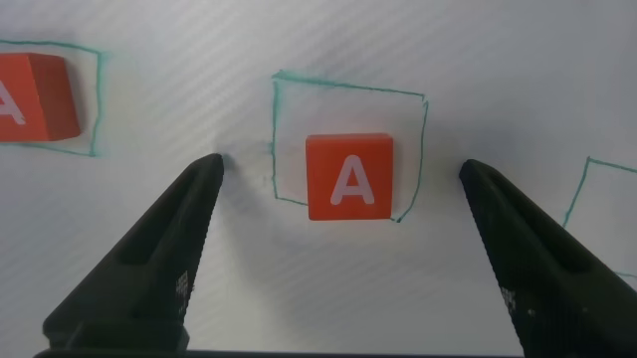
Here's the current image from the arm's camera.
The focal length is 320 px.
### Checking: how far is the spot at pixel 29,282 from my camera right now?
About 14.6 centimetres from the camera.

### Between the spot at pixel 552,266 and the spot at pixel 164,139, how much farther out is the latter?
Roughly 5.0 centimetres farther from the camera.

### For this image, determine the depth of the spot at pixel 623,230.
12.9 centimetres from the camera.

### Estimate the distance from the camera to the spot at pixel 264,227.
Maybe 13.4 centimetres.

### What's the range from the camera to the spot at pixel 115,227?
I'd estimate 13.6 centimetres.

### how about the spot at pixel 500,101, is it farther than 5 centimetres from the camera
yes

